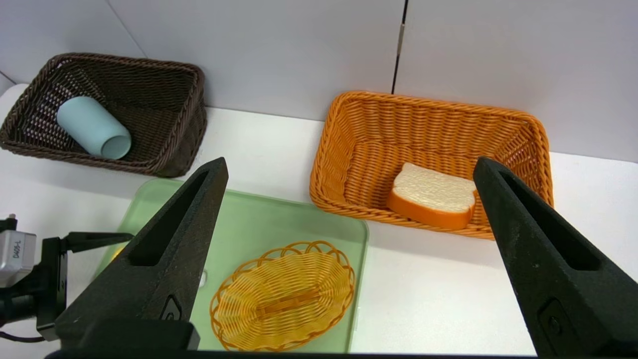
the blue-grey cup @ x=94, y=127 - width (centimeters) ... 7
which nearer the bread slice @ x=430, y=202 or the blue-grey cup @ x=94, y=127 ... bread slice
